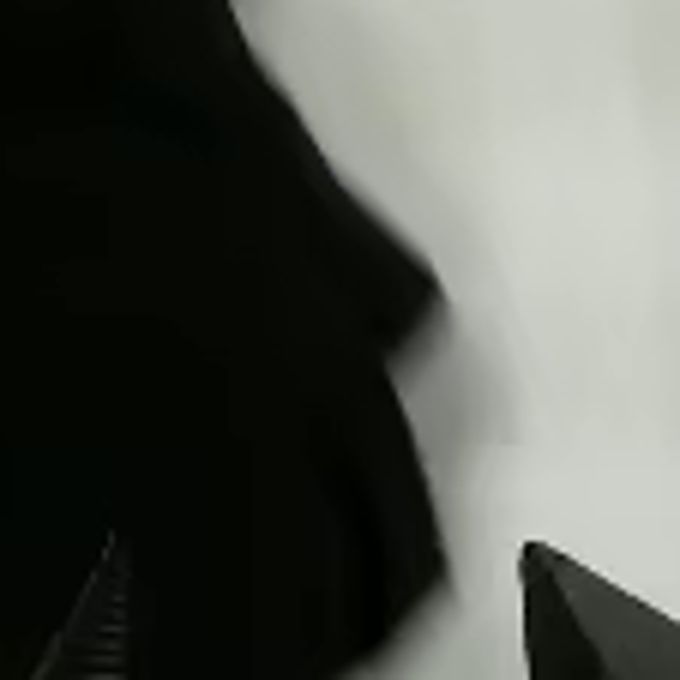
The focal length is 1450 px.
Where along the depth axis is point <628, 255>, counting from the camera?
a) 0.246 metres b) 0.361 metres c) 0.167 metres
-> b) 0.361 metres
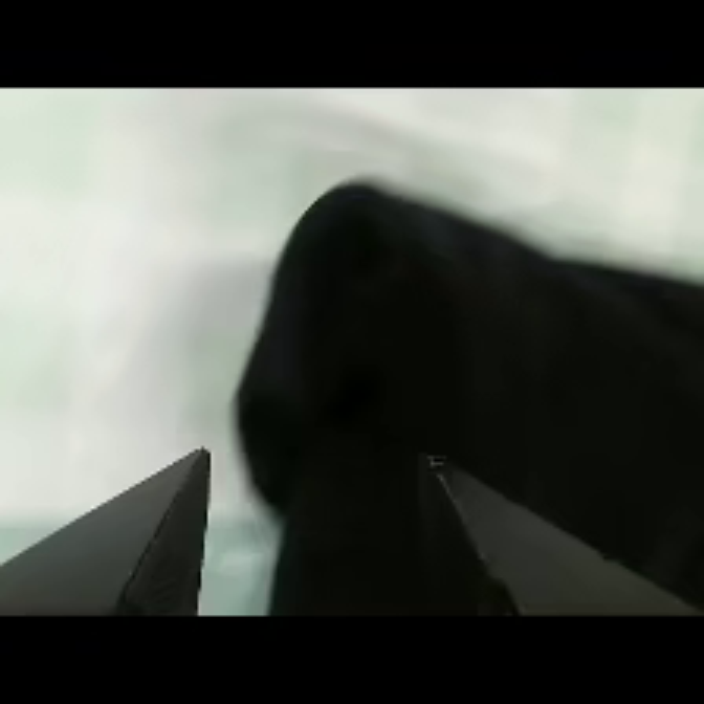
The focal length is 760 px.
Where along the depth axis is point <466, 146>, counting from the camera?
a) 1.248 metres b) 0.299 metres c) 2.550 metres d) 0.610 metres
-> b) 0.299 metres
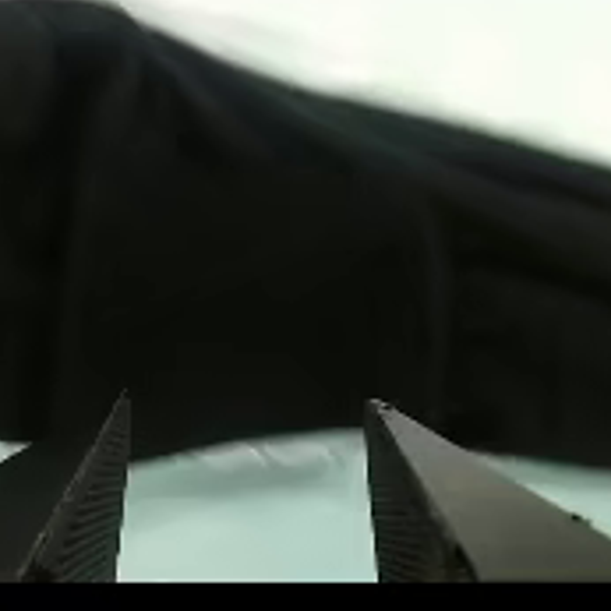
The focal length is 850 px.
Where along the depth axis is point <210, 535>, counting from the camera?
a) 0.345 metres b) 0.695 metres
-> a) 0.345 metres
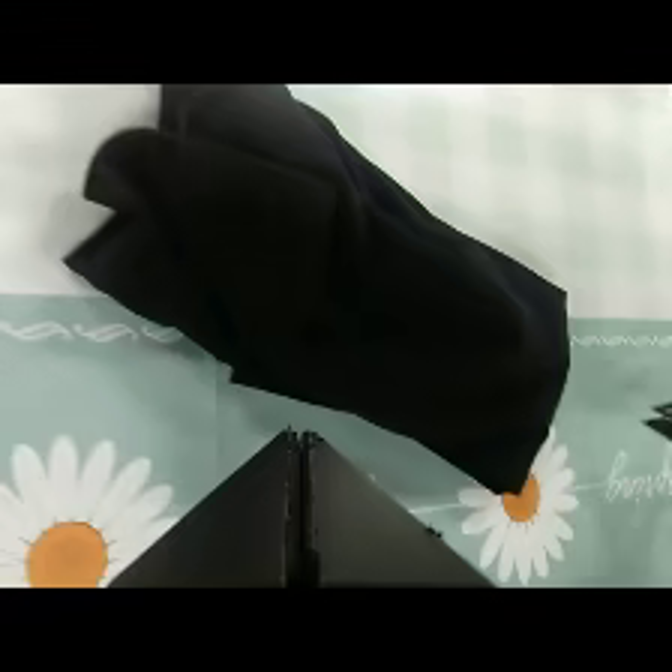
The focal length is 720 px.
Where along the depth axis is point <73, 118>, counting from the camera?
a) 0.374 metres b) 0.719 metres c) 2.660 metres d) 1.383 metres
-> a) 0.374 metres
